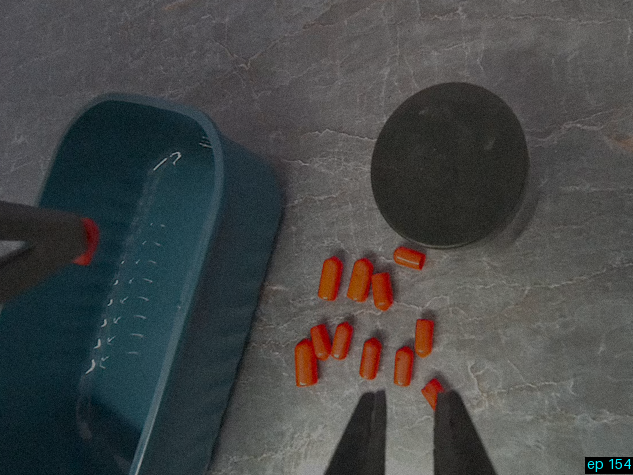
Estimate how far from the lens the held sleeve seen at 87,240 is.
About 18.5 centimeters.
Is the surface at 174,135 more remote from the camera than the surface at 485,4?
Yes
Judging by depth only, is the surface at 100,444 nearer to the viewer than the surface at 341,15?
No
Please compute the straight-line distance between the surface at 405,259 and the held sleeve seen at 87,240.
My estimate is 14.4 centimeters.
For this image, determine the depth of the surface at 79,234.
The surface at 79,234 sits about 17.9 centimeters away.
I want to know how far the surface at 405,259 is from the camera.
Somewhere near 21.4 centimeters.
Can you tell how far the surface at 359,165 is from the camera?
24.4 centimeters from the camera.
